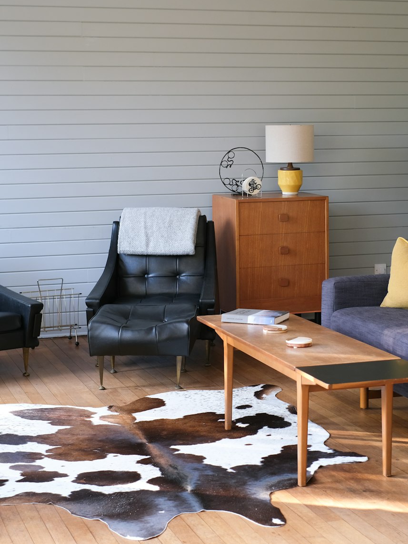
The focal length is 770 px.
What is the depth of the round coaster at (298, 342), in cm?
337.3
